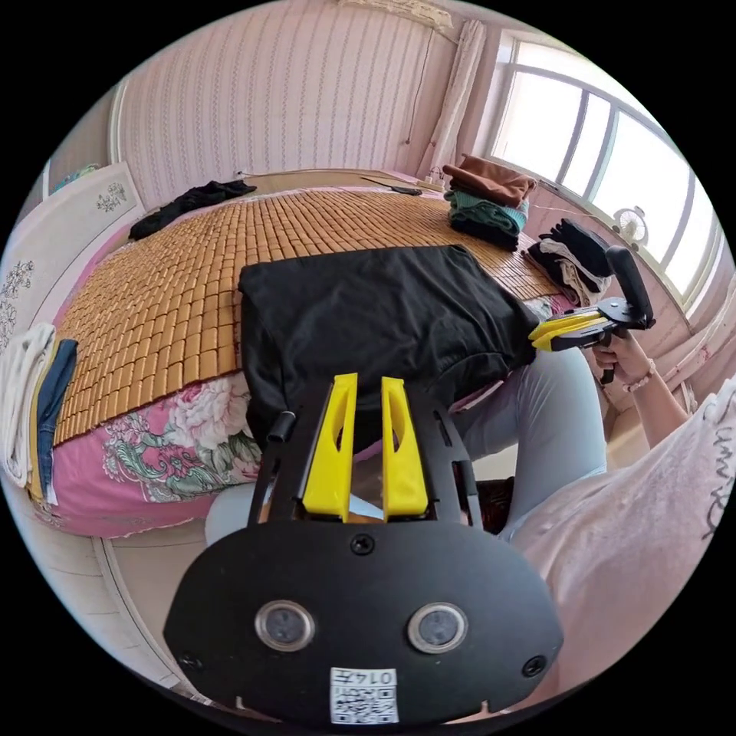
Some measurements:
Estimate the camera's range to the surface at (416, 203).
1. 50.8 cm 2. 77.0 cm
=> 2. 77.0 cm
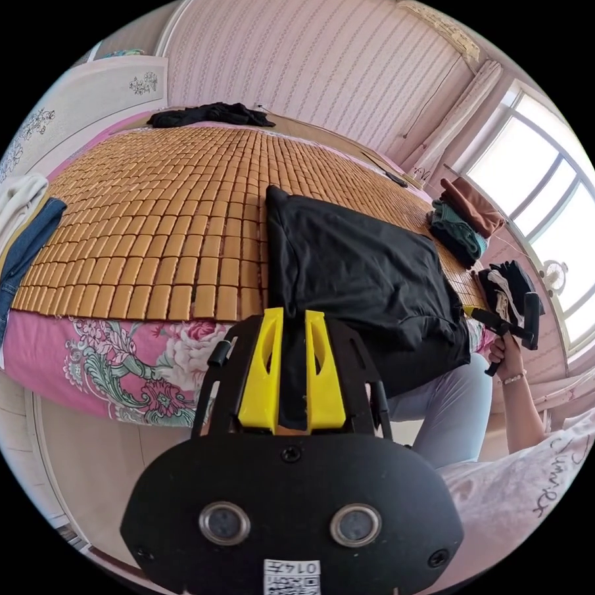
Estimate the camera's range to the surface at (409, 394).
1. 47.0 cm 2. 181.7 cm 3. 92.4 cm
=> 1. 47.0 cm
